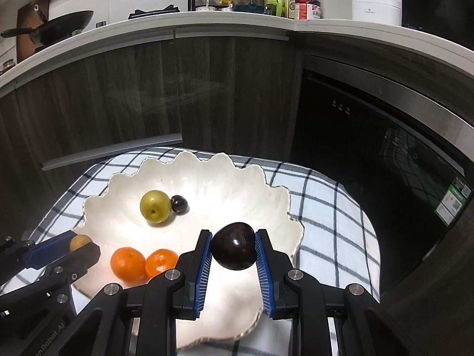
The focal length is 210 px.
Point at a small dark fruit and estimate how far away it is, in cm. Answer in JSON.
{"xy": [232, 244], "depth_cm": 10.9}
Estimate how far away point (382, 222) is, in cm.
39.5
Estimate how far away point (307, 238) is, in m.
0.280
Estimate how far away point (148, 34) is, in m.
0.436
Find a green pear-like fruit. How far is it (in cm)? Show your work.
Location: (156, 206)
Edges: (155, 189), (155, 223)
Size in pixels = 223 - 189 = 34 px
Physical size ≈ 4.8 cm
Depth = focal length * physical size / size in pixels = 210 * 4.8 / 34 = 29.6 cm
